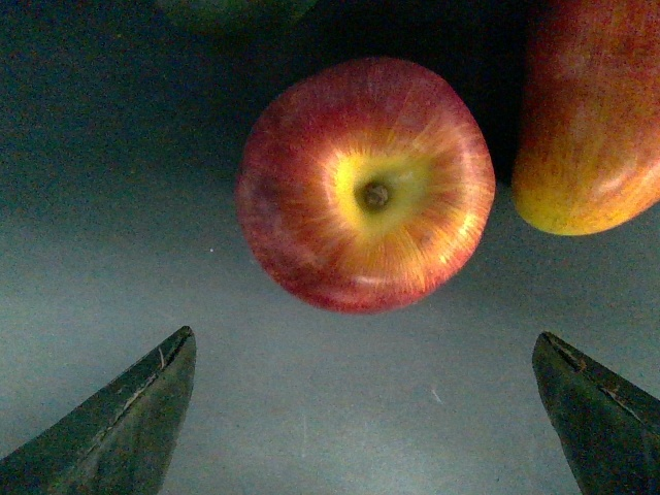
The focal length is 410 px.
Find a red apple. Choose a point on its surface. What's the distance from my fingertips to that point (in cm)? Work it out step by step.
Where the fingertips would meet: pixel (362, 344), depth ≈ 10.0 cm
Red apple: pixel (365, 191), depth ≈ 11.4 cm
Forward = object depth - fingertip depth = 11.4 - 10.0 = 1.4 cm
Right of the fingertips ≈ 0.2 cm
Down from the fingertips ≈ -4.0 cm
Distance = √(forward² + right² + down²) = √(1.4² + 0.2² + (-4.0)²) = 4.2 cm
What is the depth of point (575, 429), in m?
0.085
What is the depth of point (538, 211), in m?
0.147
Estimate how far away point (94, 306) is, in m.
0.184
